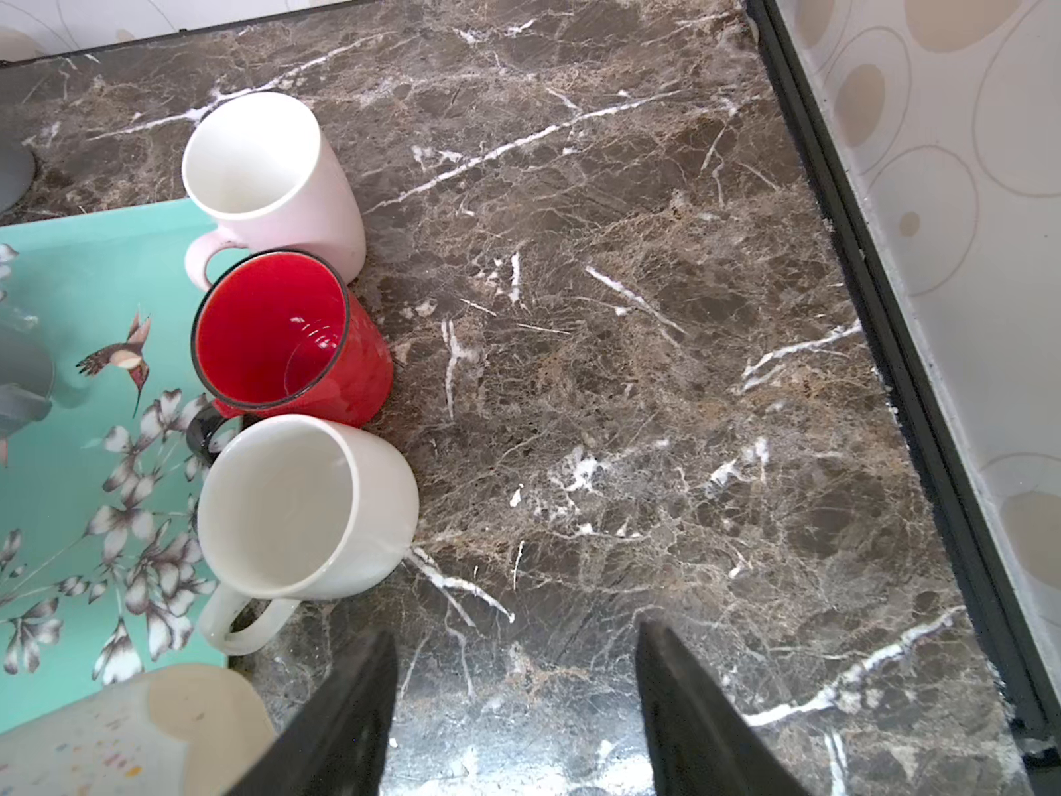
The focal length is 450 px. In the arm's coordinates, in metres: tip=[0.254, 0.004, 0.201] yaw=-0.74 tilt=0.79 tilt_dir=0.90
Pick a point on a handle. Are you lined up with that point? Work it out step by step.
Handle: pixel (219, 239)
Spot straight below the gripper: (538, 587)
Offset right in the image ≈ -0.181 m
Offset up in the image ≈ 0.177 m
Image right, in the arm's axes = (cos(yaw), sin(yaw)) = (cos(-0.74), sin(-0.74)) = (0.738, -0.674)
Image up, in the arm's axes = (-sin(yaw), cos(yaw)) = (0.674, 0.738)
Move = offset right × image right + offset up × image up = -0.181 × (0.738, -0.674) + 0.177 × (0.674, 0.738) = (-0.014, 0.253) m
New position = tip + move = (0.254, 0.004) + (-0.014, 0.253) = (0.240, 0.257) m
Length of the move = √((-0.014)² + 0.253²) = 0.253 m
Lined up (within 0.02 m)? 0.253 ≥ 0.02, so no
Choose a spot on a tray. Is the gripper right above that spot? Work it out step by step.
Tray: pixel (37, 631)
Spot straight below the gripper: (538, 587)
Offset right in the image ≈ -0.321 m
Offset up in the image ≈ -0.029 m
Image right, in the arm's axes = (cos(yaw), sin(yaw)) = (cos(-0.74), sin(-0.74)) = (0.738, -0.674)
Image up, in the arm's axes = (-sin(yaw), cos(yaw)) = (0.674, 0.738)
Move = offset right × image right + offset up × image up = -0.321 × (0.738, -0.674) + (-0.029) × (0.674, 0.738) = (-0.256, 0.195) m
New position = tip + move = (0.254, 0.004) + (-0.256, 0.195) = (-0.002, 0.199) m
Length of the move = √((-0.256)² + 0.195²) = 0.322 m
Lined up (within 0.02 m)? 0.322 ≥ 0.02, so no
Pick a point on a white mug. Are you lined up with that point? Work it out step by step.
White mug: pixel (262, 175)
Spot straight below the gripper: (538, 587)
Offset right in the image ≈ -0.175 m
Offset up in the image ≈ 0.234 m
Image right, in the arm's axes = (cos(yaw), sin(yaw)) = (cos(-0.74), sin(-0.74)) = (0.738, -0.674)
Image up, in the arm's axes = (-sin(yaw), cos(yaw)) = (0.674, 0.738)
Move = offset right × image right + offset up × image up = -0.175 × (0.738, -0.674) + 0.234 × (0.674, 0.738) = (0.029, 0.291) m
New position = tip + move = (0.254, 0.004) + (0.029, 0.291) = (0.283, 0.295) m
Length of the move = √(0.029² + 0.291²) = 0.292 m
Lined up (within 0.02 m)? 0.292 ≥ 0.02, so no
